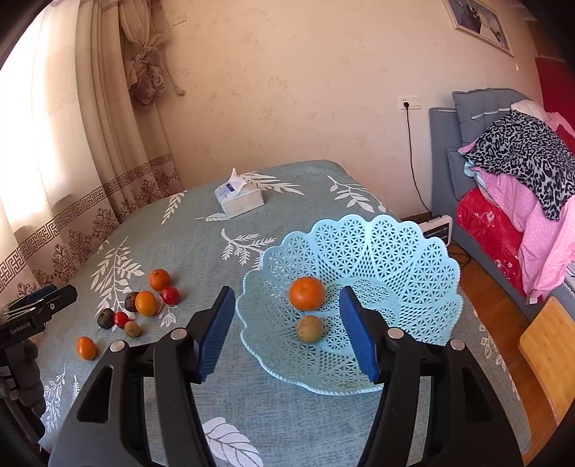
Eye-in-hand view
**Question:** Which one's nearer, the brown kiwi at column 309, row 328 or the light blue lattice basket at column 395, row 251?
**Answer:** That would be the brown kiwi.

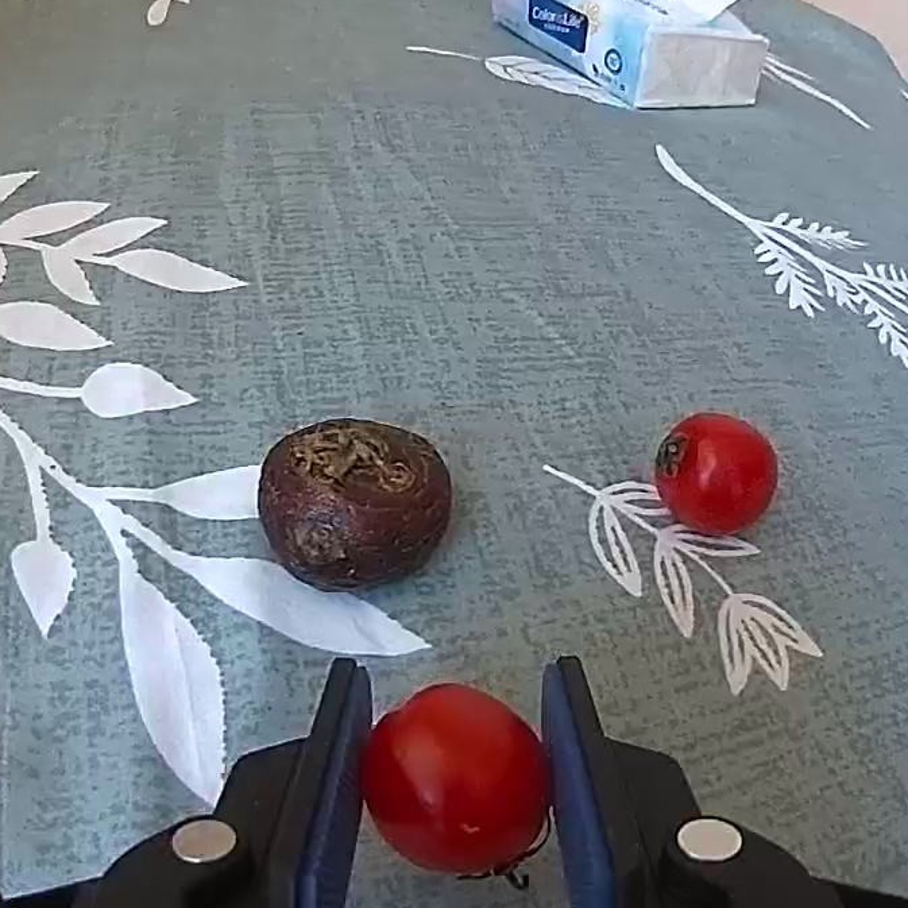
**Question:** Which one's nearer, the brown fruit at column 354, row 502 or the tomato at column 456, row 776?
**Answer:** That would be the tomato.

